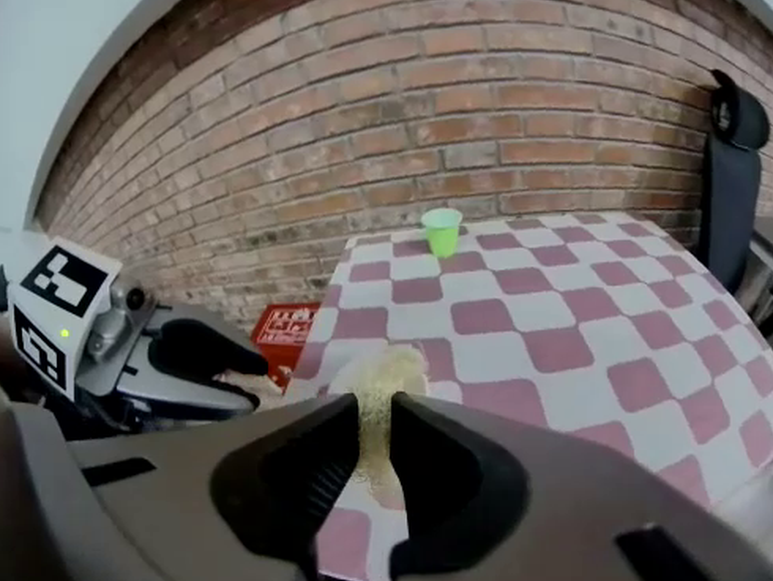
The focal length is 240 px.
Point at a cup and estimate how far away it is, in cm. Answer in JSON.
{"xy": [440, 223], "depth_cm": 44.1}
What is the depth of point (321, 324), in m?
0.40
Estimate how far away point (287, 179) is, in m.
0.56
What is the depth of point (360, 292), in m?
0.45
